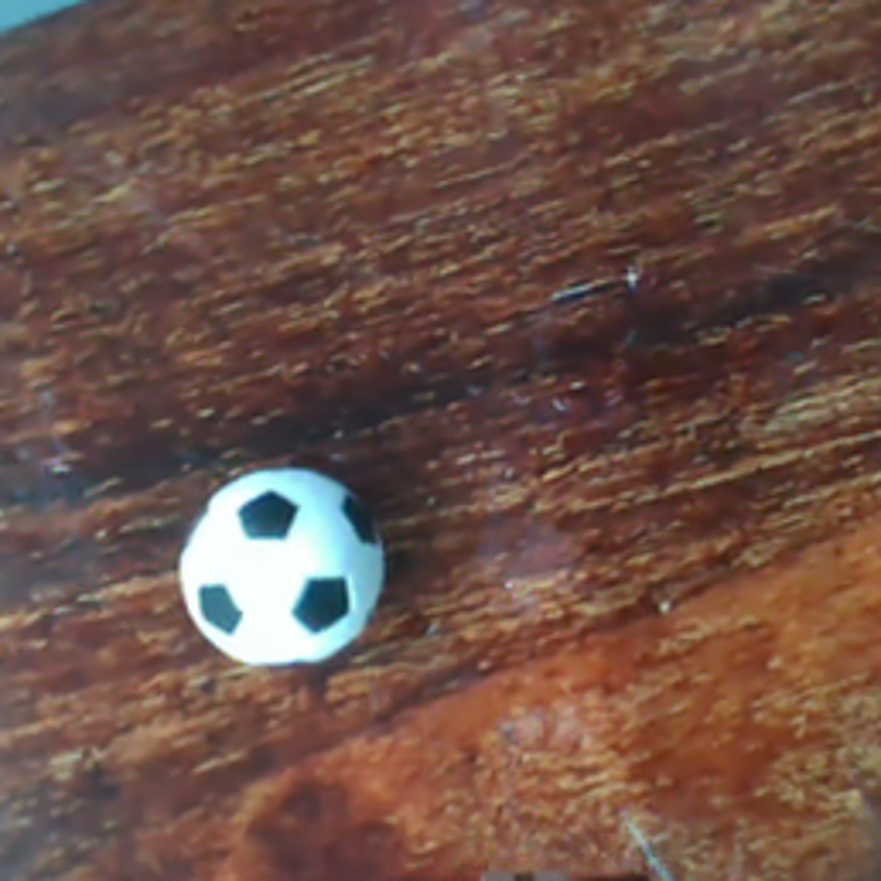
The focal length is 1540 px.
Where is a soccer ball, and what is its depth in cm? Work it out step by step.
Position in the image: (281, 561)
Endpoints: (239, 656), (328, 479)
Size in the image = √((328 - 239)² + (656 - 479)²) = 198 px
True size ≈ 3.4 cm
Distance from the camera = focal length · true size / size in the image = 1540 · 3.4 / 198 = 26.4 cm
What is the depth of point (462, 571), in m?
0.297
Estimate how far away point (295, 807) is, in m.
0.301
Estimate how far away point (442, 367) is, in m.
0.293
